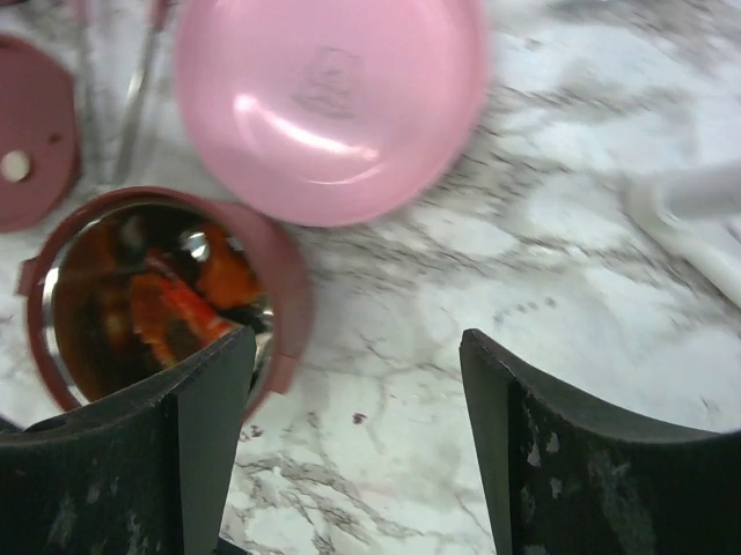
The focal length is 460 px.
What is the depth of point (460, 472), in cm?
32.0
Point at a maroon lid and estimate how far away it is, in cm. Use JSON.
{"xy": [39, 149], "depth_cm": 32.9}
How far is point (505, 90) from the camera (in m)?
0.292
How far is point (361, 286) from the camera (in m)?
0.317
